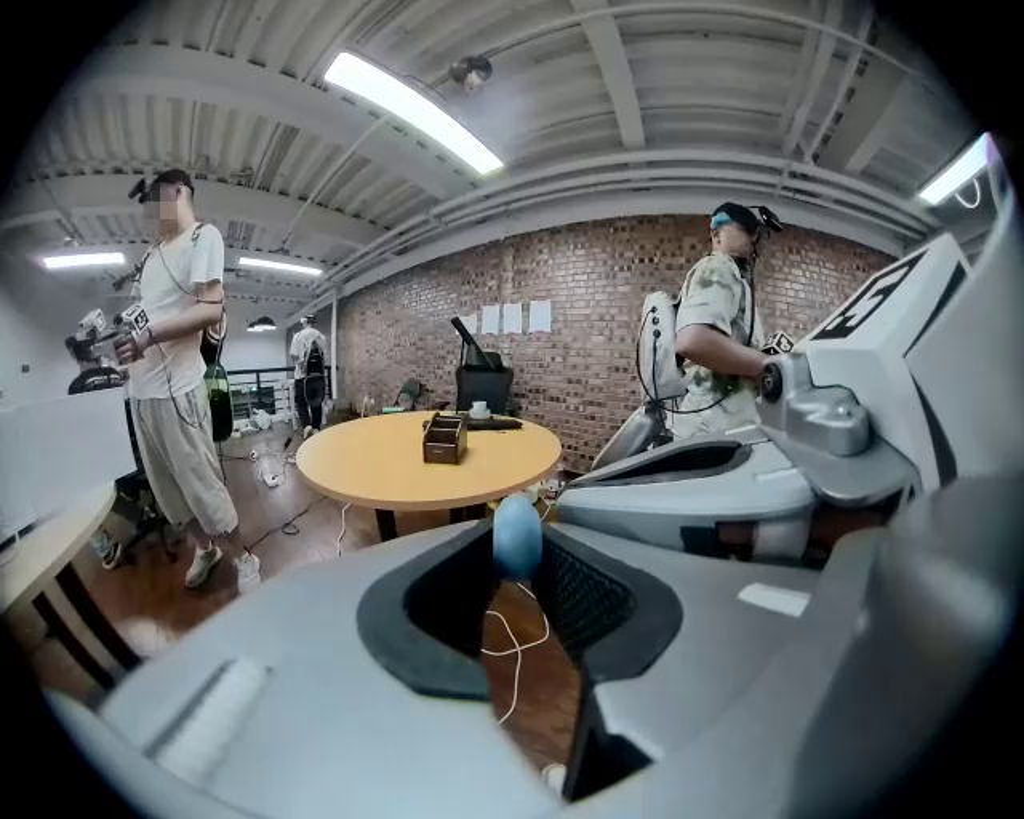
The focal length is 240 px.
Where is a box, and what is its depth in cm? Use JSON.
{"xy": [444, 437], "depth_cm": 70.9}
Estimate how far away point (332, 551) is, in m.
1.108
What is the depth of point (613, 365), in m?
1.922
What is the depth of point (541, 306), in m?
2.163
